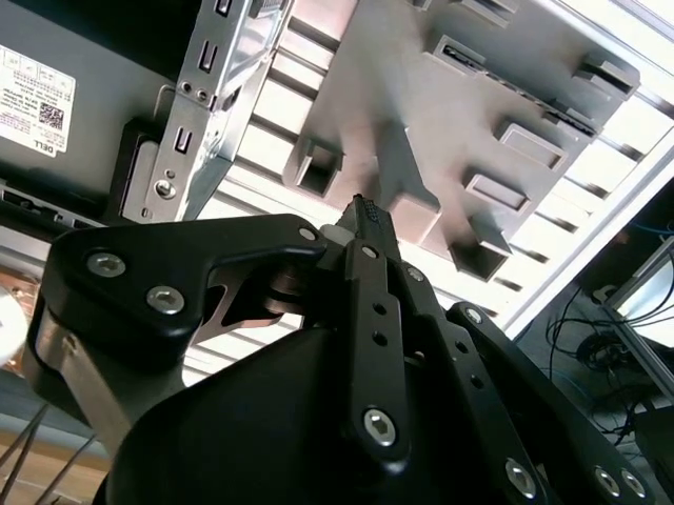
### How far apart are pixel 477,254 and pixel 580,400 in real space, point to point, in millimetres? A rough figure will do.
1721 millimetres.

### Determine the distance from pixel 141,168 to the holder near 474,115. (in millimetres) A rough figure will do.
254 millimetres.

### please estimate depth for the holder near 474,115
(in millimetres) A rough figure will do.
331 millimetres.

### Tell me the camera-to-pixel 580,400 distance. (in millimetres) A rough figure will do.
1728 millimetres.

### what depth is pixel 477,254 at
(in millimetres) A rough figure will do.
396 millimetres.

